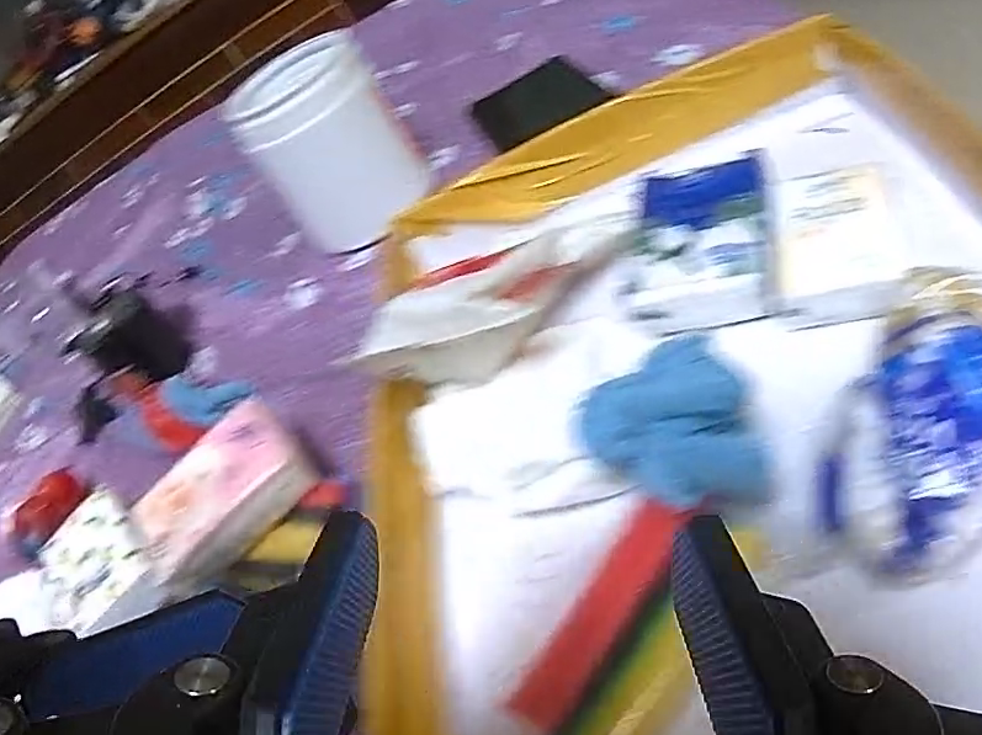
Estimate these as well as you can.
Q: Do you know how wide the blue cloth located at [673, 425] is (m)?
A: around 0.042 m
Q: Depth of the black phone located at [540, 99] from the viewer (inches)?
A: around 18.2 in
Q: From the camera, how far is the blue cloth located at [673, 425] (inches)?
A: around 8.1 in
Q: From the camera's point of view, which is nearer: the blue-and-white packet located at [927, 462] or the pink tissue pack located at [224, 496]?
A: the blue-and-white packet
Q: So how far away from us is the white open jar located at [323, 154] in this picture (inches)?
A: around 15.7 in
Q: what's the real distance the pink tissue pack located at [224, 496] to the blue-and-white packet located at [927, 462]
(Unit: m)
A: around 0.245 m
